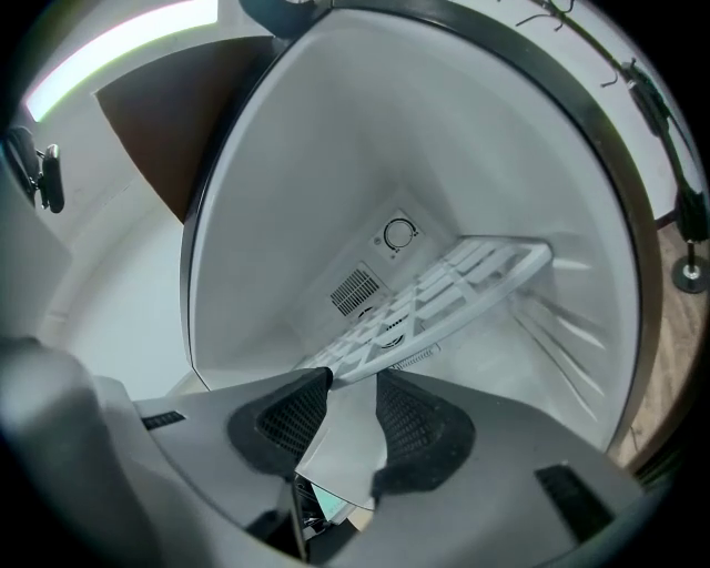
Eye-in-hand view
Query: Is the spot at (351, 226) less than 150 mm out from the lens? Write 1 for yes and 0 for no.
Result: 0
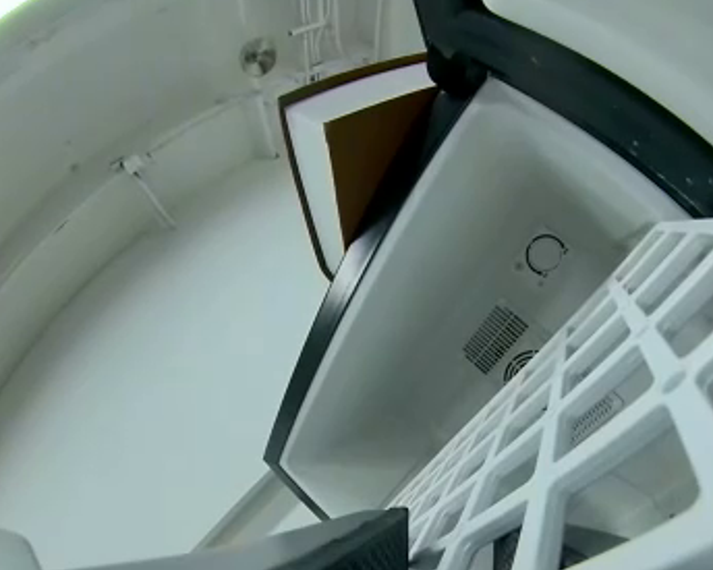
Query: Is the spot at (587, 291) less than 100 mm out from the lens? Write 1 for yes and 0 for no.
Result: 0
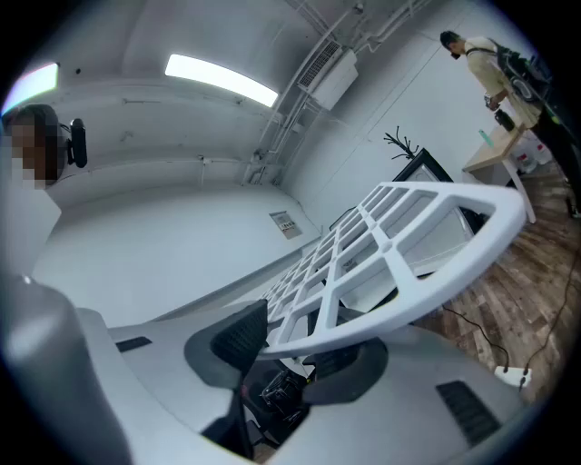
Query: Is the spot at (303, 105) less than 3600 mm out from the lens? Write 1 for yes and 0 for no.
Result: 1
